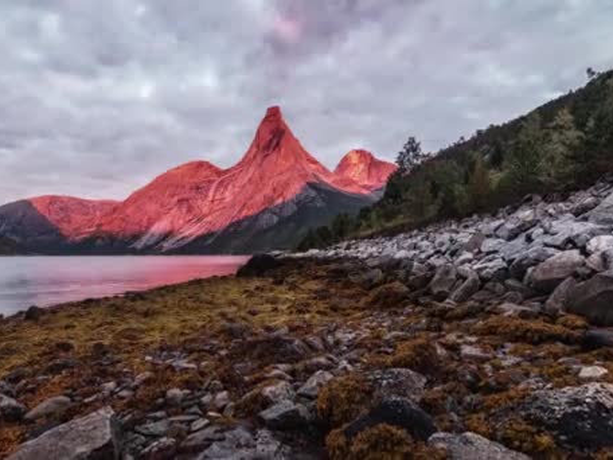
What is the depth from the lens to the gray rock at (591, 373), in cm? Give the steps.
Opposite edges: (577, 373), (608, 371)
Physical size across the view: about 39.8 cm
Apparent size = sqrt((608 - 577)^2 + (373 - 371)^2) = 31 px
Focal length: about 400 px
Depth = focal length * physical size / apparent size = 400 * 39.8 / 31 = 513.5 cm
